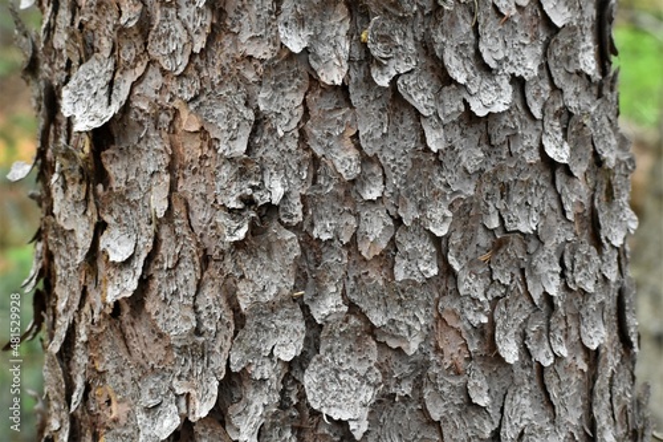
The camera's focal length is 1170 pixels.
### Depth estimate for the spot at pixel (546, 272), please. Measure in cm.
67.3 centimetres.

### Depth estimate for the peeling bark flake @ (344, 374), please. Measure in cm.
63.1 centimetres.

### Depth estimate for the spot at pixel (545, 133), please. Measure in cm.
67.1 centimetres.

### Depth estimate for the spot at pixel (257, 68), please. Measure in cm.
62.6 centimetres.

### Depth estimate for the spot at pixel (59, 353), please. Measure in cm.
70.4 centimetres.

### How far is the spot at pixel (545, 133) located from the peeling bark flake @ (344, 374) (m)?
0.182 metres.

